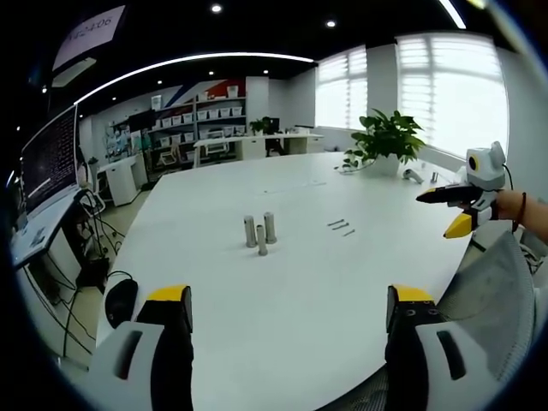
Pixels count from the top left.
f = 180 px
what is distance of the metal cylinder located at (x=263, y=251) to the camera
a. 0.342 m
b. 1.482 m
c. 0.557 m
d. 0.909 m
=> a
